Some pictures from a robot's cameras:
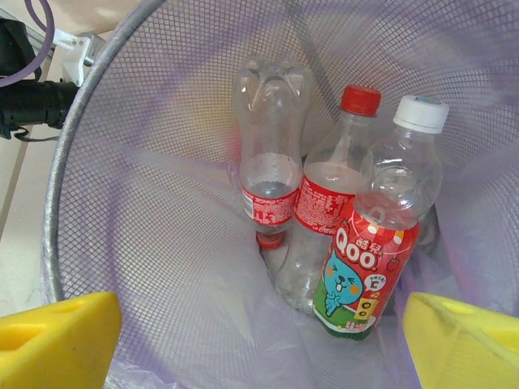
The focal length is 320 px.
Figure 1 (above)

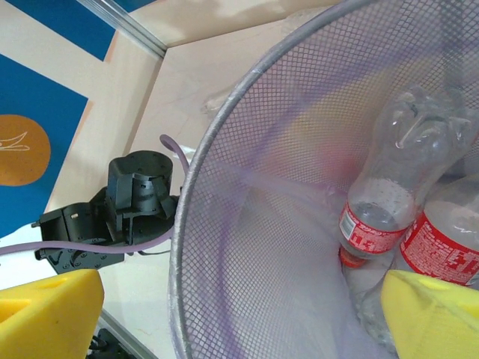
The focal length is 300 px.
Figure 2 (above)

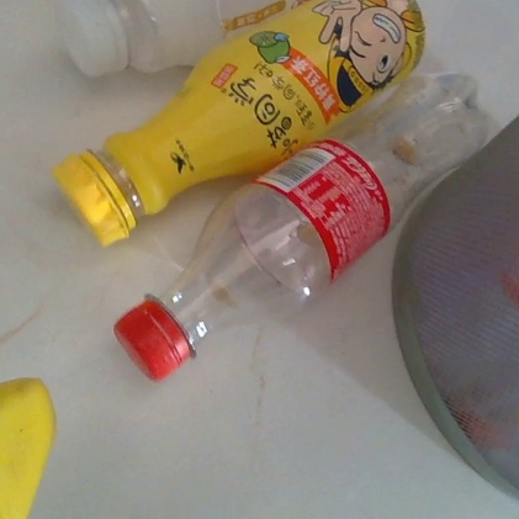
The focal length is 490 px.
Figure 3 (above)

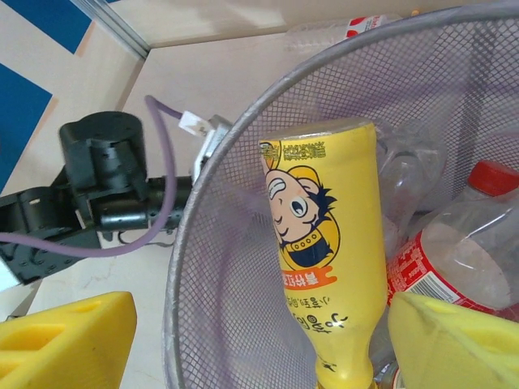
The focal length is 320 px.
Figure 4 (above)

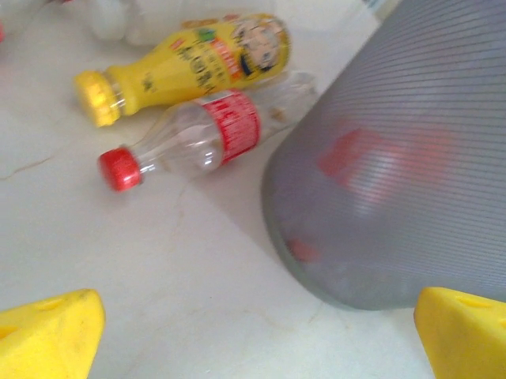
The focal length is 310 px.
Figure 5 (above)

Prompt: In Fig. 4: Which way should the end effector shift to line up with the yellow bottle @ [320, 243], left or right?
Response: right

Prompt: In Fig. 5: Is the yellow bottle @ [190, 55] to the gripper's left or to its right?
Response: left

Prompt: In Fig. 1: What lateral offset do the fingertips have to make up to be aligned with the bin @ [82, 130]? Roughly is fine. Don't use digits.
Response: left: twelve centimetres

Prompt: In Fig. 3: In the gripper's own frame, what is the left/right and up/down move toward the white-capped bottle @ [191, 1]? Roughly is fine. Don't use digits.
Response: left: five centimetres / up: seven centimetres

